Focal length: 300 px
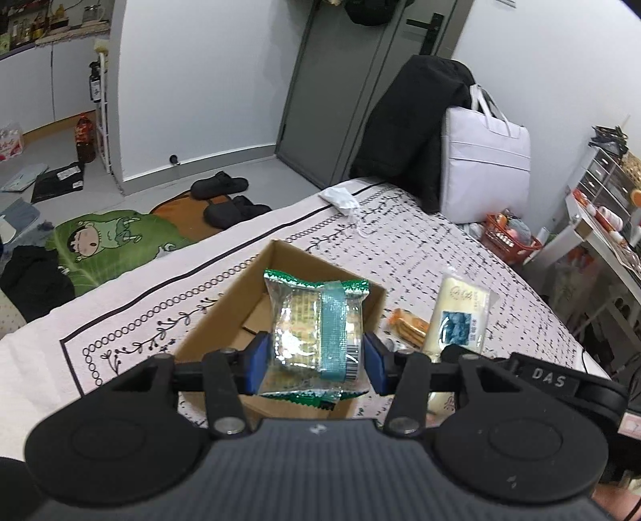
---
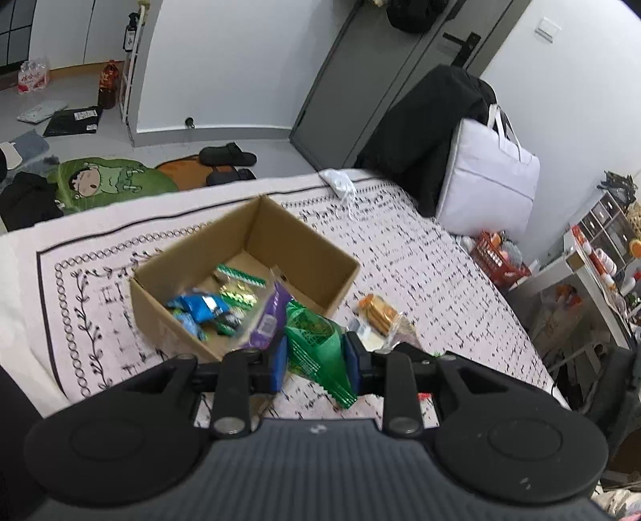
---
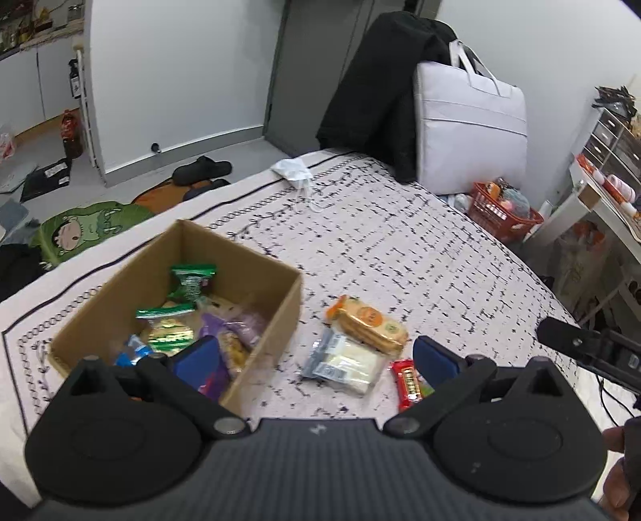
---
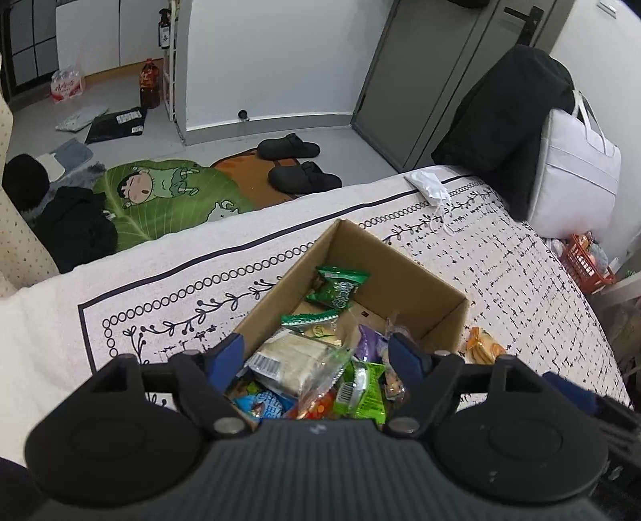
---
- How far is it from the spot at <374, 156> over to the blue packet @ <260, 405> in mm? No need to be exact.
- Estimated: 1417 millimetres.
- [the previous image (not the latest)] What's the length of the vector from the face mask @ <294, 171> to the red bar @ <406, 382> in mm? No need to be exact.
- roughly 372 millimetres
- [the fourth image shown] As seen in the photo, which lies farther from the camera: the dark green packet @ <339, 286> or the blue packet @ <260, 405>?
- The dark green packet is the more distant one.
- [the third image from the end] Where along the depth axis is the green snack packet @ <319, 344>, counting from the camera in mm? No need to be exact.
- Somewhere near 138 millimetres.
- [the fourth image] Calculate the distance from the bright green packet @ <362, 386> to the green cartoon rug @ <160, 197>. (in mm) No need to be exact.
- About 1005 millimetres.
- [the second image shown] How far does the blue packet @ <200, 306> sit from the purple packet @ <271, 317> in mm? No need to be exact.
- That's roughly 75 millimetres.
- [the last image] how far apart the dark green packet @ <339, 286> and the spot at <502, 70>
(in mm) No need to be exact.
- Around 620 millimetres, point to point.
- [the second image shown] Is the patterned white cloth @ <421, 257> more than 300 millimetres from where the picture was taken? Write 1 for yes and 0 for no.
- 1
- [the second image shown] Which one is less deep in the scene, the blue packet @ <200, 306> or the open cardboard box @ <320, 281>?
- The closer one is the blue packet.
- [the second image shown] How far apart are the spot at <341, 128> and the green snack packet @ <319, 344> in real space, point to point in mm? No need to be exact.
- Best guess: 1477 millimetres.
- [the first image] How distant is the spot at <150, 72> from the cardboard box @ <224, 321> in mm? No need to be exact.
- It comes to 1148 millimetres.
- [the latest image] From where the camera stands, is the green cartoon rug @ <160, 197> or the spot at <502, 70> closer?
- I'd say the spot at <502, 70>.
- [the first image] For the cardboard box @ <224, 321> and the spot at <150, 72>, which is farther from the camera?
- The spot at <150, 72> is further away.
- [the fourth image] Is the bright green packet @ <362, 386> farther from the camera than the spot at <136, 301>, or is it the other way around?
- The spot at <136, 301> is the more distant one.
